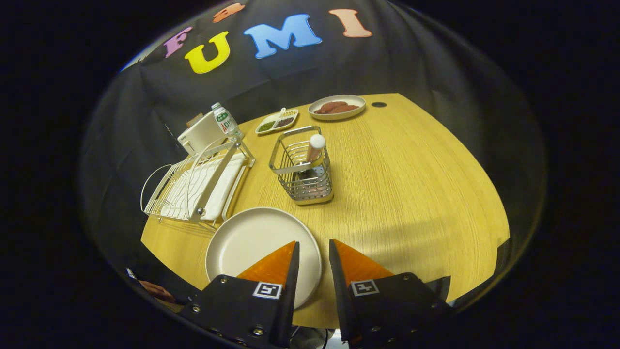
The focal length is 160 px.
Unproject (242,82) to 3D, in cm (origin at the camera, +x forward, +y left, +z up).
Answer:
(60.7, 37.5, 59.1)

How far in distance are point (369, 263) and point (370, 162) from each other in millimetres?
238

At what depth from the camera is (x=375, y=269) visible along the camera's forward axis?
0.280 ft

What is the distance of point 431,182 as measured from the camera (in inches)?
8.64

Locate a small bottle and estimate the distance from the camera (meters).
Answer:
(225, 120), 0.477 meters

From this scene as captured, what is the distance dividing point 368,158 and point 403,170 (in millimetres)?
76

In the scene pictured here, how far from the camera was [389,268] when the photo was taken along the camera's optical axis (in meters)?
0.152

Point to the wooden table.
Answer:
(411,194)

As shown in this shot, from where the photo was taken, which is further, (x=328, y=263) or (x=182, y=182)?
(x=182, y=182)

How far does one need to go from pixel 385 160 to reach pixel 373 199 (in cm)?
10.7

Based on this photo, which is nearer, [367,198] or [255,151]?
[367,198]

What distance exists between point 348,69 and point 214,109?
0.660m

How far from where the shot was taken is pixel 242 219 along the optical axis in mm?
252

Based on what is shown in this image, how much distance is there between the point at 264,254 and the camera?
208 mm

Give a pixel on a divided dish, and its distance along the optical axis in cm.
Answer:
[277, 121], 54.5 cm

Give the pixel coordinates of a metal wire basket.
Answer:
(304,167)

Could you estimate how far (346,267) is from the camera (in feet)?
0.301

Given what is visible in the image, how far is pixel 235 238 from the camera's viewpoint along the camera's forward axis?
238 millimetres

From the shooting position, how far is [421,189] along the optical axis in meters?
0.218

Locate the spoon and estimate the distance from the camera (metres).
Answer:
[315, 145], 0.136 metres

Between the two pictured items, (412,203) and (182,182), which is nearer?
(412,203)

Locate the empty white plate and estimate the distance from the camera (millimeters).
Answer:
[247,242], 229 millimeters

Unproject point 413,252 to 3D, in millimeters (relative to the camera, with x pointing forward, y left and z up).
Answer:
(155, -129, -106)
